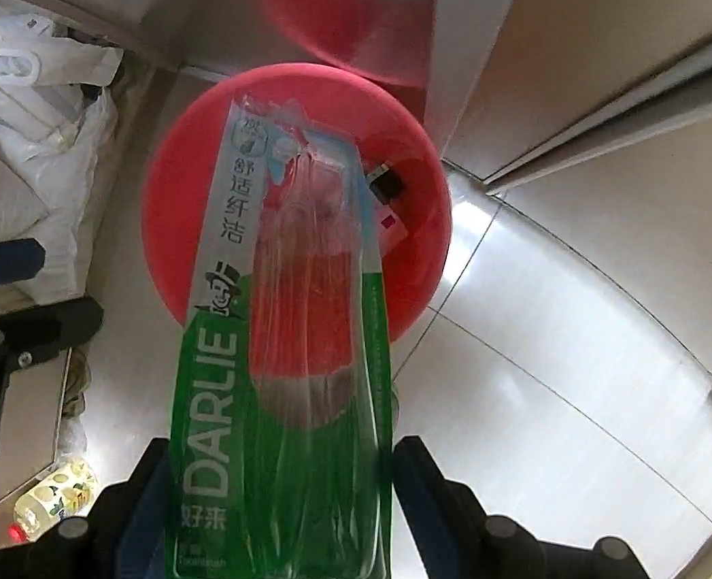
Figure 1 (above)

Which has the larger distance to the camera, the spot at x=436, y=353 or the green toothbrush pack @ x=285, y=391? The spot at x=436, y=353
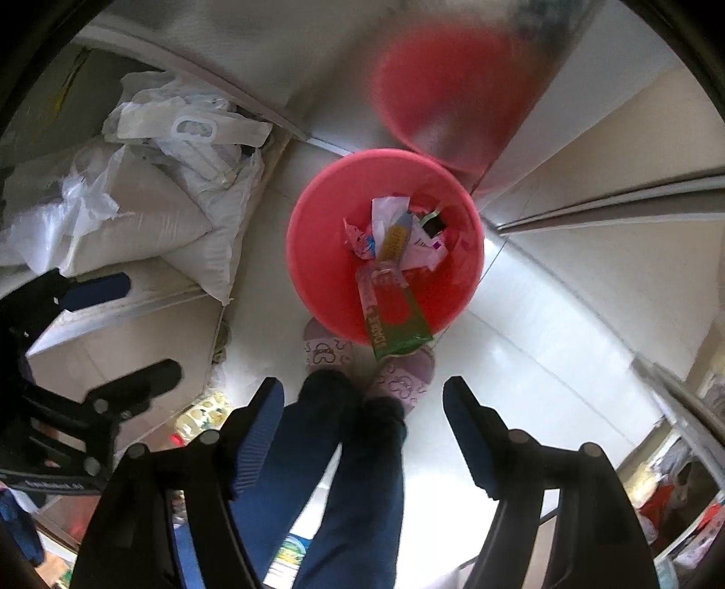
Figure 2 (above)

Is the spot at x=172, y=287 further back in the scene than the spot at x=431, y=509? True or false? False
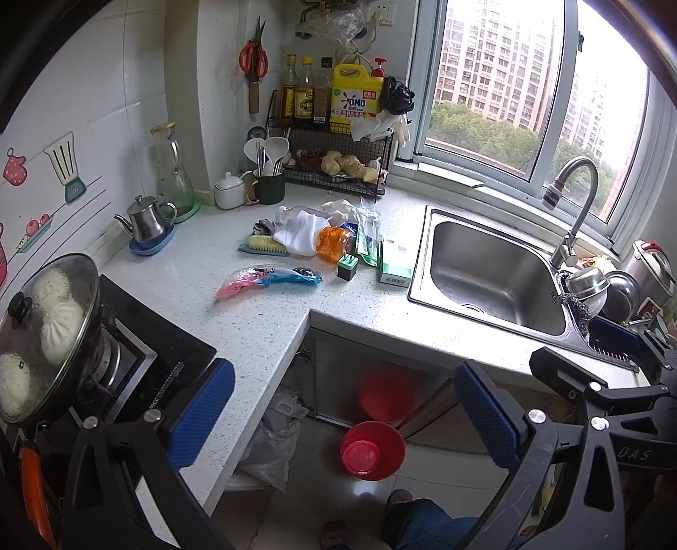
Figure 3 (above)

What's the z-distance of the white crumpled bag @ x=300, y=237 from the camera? 19.2 inches
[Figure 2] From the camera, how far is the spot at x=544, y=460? 2.5 inches
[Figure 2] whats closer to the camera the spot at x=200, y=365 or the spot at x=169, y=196 The spot at x=169, y=196
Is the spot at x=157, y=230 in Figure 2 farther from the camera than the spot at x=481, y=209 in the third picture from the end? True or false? False
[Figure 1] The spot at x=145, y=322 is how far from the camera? 20.4 inches
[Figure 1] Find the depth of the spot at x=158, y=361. 20.8 inches
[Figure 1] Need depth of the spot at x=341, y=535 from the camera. 3.7 inches
